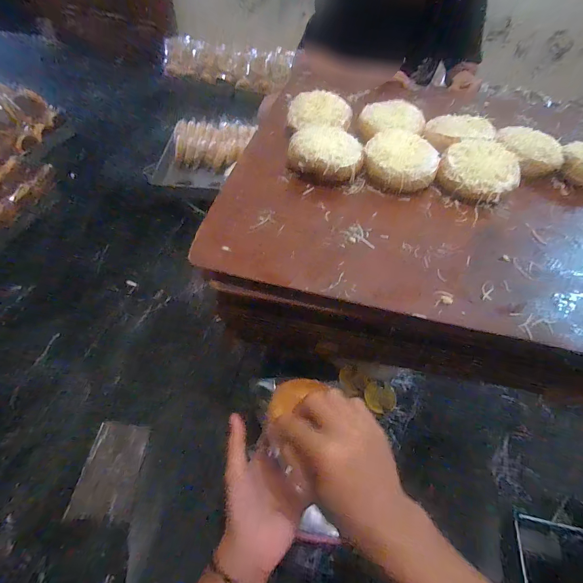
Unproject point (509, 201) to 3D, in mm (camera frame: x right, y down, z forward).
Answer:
(290, -119, 412)

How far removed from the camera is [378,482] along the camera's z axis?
232 millimetres

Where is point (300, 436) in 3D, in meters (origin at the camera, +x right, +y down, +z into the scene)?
(0.007, 0.113, 0.241)

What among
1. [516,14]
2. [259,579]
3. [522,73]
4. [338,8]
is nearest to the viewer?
[259,579]

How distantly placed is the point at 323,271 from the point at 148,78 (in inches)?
77.15

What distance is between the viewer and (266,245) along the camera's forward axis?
1.119 feet

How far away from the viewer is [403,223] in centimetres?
37.5

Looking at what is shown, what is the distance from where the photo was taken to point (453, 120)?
0.466 m

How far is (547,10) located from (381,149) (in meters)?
1.920

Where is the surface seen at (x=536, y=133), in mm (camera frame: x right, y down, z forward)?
(361, -232, 456)

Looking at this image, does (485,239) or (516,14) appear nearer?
(485,239)

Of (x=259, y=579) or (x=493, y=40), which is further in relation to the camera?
(x=493, y=40)

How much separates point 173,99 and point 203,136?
0.827m

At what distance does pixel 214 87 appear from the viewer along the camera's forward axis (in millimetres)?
1737

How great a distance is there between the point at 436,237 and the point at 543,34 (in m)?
2.005

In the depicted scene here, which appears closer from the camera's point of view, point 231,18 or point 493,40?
point 493,40

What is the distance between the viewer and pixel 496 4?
149.5cm

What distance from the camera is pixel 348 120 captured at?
46.4 cm

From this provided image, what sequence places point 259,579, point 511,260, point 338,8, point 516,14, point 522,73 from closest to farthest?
point 259,579 < point 511,260 < point 338,8 < point 516,14 < point 522,73

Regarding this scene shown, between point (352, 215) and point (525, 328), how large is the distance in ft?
0.700

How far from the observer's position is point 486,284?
0.329m

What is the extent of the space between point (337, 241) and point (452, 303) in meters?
0.135

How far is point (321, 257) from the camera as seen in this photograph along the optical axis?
336 millimetres
